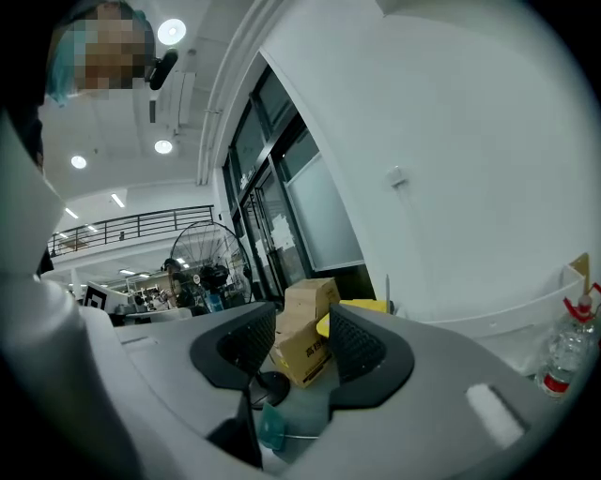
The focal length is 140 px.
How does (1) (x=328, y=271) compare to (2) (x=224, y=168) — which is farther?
(2) (x=224, y=168)

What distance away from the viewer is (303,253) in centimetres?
180.5

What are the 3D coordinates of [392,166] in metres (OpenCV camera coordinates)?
(0.532, -0.396, 0.680)

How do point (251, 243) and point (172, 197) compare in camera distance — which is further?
point (172, 197)

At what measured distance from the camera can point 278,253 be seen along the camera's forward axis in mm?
2413

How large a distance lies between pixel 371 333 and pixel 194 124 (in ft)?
16.75

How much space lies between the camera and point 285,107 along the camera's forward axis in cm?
184.2

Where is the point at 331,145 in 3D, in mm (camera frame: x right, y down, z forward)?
(235, -666, 937)

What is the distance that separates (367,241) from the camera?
87.0 centimetres

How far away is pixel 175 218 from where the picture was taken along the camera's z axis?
3.89 meters

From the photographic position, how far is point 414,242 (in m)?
0.66

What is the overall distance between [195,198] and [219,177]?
1342 mm

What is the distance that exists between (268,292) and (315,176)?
2.68 metres

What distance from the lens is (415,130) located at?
532 mm

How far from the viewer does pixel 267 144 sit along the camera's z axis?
198.4 centimetres

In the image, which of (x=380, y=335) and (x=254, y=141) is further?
(x=254, y=141)

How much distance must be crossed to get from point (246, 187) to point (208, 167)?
292.2 centimetres
